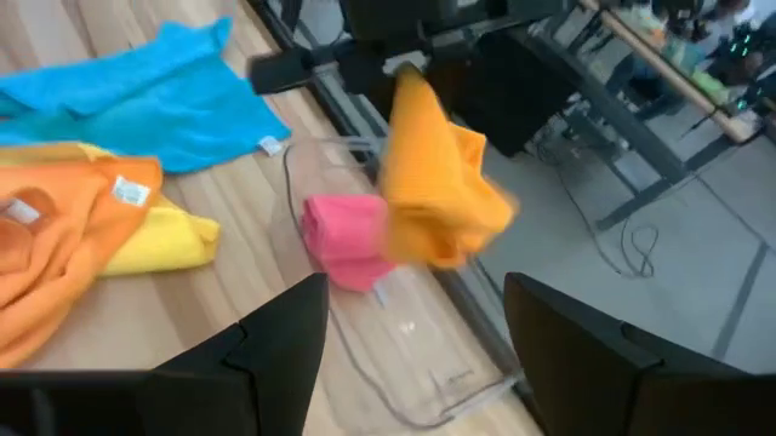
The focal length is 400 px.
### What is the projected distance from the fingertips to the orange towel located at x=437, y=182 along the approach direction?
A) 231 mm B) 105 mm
B

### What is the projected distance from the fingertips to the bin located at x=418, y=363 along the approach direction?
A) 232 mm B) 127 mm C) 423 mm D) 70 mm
A

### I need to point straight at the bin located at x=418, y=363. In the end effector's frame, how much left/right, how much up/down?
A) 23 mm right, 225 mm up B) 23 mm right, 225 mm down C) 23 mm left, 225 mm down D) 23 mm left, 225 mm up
B

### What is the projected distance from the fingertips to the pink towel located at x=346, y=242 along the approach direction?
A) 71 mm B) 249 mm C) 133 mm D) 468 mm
B

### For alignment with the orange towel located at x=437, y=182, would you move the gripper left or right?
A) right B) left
A

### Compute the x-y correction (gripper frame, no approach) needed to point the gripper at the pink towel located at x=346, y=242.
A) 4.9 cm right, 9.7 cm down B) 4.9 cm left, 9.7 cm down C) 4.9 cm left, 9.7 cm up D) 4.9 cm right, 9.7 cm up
B

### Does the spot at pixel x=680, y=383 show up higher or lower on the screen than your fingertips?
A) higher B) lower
B

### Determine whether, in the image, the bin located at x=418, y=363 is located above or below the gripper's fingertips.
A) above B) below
B

